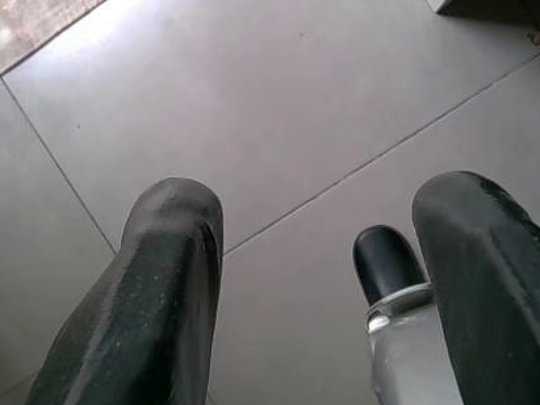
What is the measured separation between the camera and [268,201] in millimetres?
680

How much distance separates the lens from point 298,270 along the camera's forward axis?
68.5 centimetres

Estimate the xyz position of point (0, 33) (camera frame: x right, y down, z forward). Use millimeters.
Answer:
(-351, -220, 692)

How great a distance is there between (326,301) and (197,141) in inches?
10.29

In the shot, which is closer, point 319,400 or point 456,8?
point 456,8

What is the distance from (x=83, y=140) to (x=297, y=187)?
0.936ft

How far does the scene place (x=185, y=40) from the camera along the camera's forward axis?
0.664 m

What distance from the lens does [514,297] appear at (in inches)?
2.65

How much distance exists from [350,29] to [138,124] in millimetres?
292

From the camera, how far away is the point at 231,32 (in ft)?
2.153

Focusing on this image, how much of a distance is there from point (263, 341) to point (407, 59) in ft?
1.309

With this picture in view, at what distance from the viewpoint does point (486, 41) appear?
62.2 centimetres

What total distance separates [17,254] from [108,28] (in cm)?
32.5

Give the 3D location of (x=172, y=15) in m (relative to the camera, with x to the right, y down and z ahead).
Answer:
(-0.122, -0.235, 0.662)

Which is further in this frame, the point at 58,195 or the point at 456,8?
the point at 58,195

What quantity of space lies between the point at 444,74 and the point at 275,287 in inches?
13.32

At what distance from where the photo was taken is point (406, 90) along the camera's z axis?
64.1 cm

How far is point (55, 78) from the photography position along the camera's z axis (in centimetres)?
69.1

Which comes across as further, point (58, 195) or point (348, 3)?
point (58, 195)

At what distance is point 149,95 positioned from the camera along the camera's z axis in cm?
67.9

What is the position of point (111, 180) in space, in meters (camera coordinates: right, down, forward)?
(-0.206, -0.029, 0.700)
